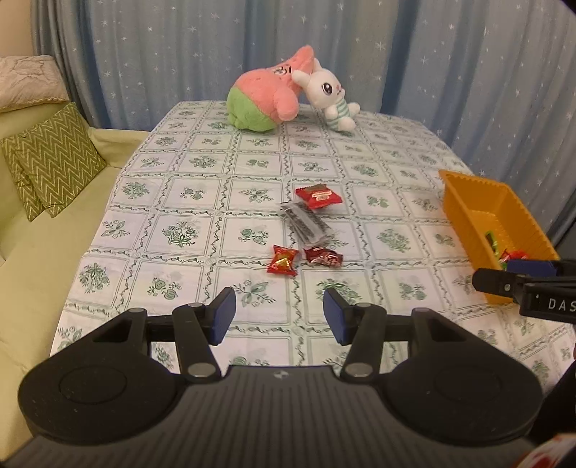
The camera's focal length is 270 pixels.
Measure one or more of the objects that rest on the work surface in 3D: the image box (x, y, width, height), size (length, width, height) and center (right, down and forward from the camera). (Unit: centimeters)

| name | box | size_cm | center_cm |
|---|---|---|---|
| small red snack packet | [267, 245, 32, 31] | [3.3, 3.2, 1.6] | [-0.5, 3.4, 32.0] |
| small red snack packet | [304, 247, 39, 20] | [4.5, 2.1, 1.8] | [4.3, 2.9, 32.9] |
| clear plastic packet | [280, 201, 54, 48] | [8.0, 3.9, 2.0] | [2.1, -1.2, 36.4] |

